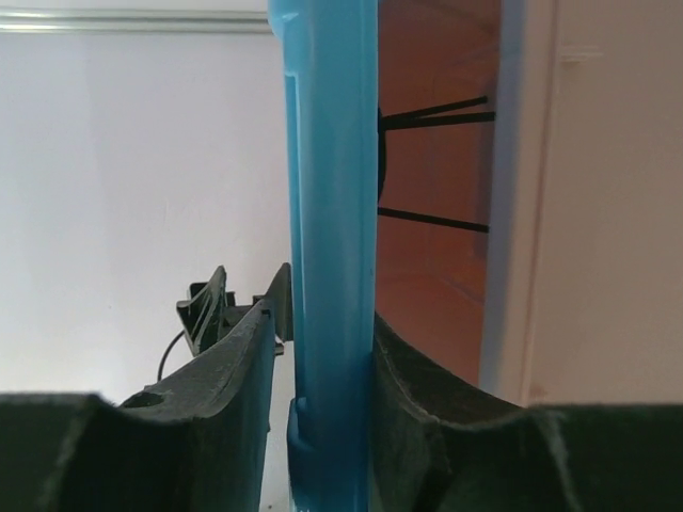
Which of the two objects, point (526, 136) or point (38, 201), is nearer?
point (526, 136)

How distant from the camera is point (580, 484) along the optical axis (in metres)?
0.03

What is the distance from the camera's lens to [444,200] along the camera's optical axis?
41.8cm

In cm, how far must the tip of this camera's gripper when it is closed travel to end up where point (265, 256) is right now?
75.9

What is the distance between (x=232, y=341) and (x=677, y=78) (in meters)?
0.15

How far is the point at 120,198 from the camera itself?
81.2 cm

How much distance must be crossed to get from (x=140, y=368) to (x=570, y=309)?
2.839 feet

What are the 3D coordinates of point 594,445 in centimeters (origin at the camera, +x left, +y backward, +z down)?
(-1.8, -3.3, 1.3)

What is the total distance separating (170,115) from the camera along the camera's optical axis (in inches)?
32.23

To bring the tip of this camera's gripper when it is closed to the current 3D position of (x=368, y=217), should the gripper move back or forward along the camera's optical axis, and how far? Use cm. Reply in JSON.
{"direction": "back", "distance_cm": 4.7}

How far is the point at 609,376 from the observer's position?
16.9 centimetres

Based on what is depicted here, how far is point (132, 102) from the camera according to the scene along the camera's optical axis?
0.80m

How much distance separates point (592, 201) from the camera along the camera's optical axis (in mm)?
143

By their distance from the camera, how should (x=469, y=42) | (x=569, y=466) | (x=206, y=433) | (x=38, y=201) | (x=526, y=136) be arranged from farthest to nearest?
(x=38, y=201) → (x=469, y=42) → (x=526, y=136) → (x=206, y=433) → (x=569, y=466)

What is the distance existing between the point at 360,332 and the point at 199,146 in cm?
81.0

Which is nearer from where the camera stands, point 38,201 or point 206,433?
point 206,433

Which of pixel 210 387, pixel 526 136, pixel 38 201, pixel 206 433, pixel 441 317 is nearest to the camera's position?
pixel 206 433

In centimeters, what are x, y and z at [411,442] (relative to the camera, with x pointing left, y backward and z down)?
(-1.0, -6.4, 2.6)

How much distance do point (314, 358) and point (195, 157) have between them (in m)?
0.81

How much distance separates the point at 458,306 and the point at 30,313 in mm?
785

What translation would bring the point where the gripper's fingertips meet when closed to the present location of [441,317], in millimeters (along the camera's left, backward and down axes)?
(-82, -194, 28)

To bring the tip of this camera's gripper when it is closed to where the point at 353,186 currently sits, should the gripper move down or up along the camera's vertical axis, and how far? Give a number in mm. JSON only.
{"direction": "up", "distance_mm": 32}

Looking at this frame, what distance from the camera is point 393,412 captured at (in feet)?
0.25

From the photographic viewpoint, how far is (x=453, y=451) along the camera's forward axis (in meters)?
0.05

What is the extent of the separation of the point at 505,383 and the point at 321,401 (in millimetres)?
69

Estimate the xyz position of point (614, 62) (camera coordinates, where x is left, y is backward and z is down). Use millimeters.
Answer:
(-77, -134, -55)
